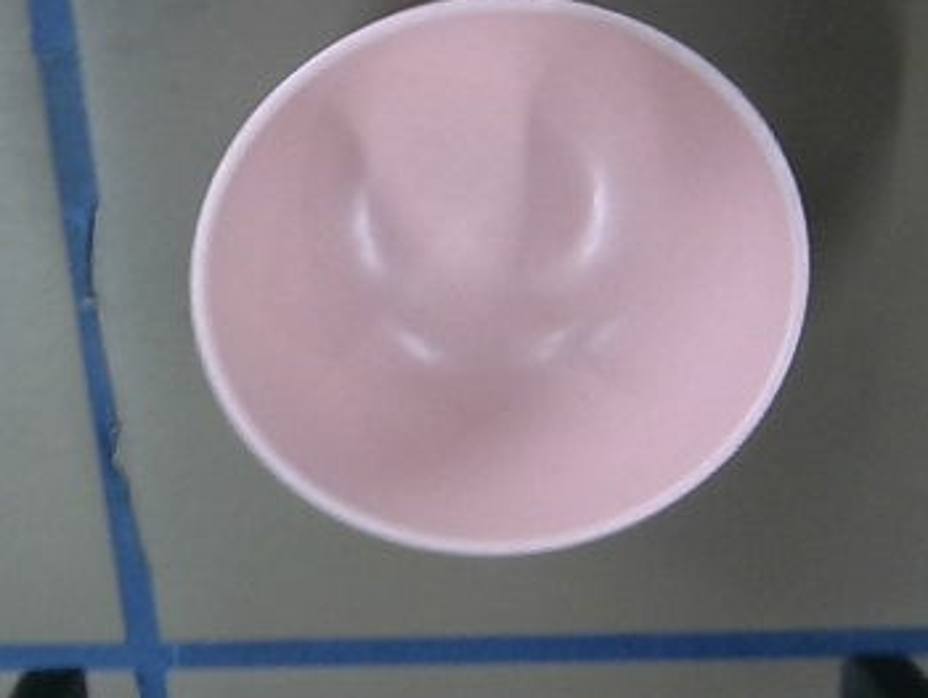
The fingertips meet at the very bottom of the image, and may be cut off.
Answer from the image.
In gripper coordinates, the offset from the fingertips to the bowl located at column 499, row 261 is 1.9 centimetres right, 4.0 centimetres up and 13.8 centimetres forward.
